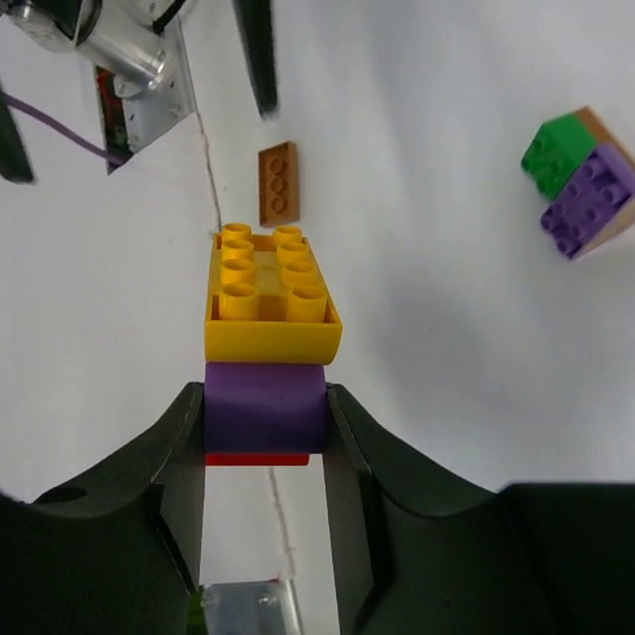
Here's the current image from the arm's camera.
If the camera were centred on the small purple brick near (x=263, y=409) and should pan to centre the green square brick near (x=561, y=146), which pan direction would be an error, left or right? left
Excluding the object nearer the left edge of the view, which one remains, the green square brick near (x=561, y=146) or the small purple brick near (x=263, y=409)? the green square brick
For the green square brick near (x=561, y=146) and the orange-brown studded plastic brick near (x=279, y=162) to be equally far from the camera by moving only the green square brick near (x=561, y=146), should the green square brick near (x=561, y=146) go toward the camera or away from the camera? away from the camera
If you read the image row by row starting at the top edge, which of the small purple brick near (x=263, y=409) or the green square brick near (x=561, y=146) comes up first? the green square brick
